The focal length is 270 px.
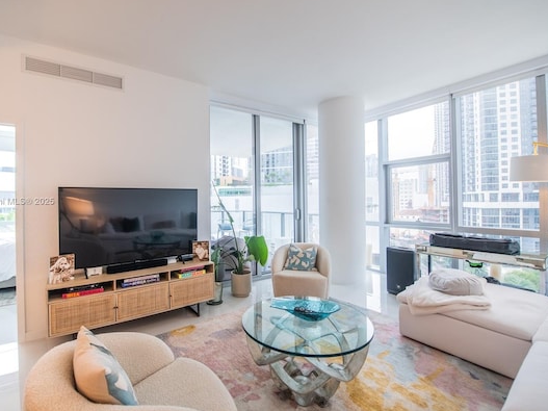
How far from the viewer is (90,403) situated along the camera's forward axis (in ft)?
2.92

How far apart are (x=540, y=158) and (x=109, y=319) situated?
4.50m

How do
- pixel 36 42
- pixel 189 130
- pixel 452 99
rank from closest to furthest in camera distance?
pixel 36 42 < pixel 189 130 < pixel 452 99

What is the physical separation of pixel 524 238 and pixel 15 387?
5301 mm

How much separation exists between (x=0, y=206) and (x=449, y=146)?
747cm

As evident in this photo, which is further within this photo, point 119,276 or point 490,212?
point 490,212

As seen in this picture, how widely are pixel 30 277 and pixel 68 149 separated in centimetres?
131

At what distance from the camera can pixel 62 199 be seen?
237 cm

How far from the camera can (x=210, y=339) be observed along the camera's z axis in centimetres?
251

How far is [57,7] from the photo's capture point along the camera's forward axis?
202 centimetres

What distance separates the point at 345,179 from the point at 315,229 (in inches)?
53.3

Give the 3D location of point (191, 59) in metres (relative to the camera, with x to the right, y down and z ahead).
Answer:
(-0.93, -1.63, 2.90)

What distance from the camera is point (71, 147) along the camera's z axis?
2623mm

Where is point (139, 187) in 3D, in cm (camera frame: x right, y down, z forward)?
(-157, -21, 301)

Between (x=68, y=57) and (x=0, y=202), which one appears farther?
(x=0, y=202)

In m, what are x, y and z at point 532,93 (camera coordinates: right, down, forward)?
(3.08, -1.35, 3.46)

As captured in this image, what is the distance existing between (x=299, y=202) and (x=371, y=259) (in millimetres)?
1689

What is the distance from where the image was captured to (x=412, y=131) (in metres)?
4.56

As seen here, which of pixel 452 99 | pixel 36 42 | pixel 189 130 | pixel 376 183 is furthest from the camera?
pixel 376 183

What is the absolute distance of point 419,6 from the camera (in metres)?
2.29

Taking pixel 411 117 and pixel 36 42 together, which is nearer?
pixel 36 42

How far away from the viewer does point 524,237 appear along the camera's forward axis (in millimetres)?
3537

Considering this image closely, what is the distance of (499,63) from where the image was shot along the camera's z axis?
11.2 ft
